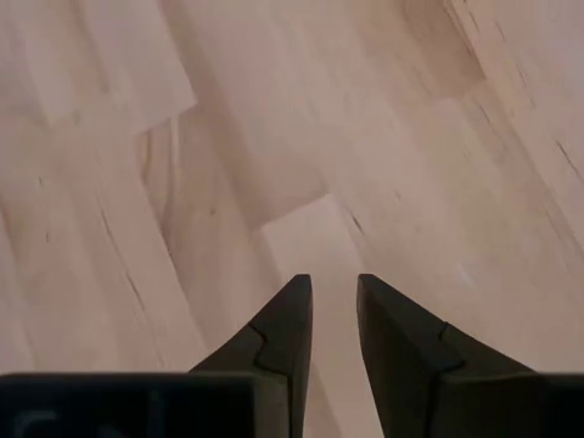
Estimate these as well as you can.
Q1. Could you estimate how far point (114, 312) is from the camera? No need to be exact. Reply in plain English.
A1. The depth at point (114, 312) is 21 cm.

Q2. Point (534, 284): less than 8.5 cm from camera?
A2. Nope

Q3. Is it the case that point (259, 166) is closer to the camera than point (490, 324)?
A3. Nope

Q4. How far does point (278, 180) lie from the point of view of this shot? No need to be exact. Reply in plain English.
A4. The range from the camera to point (278, 180) is 21 cm.

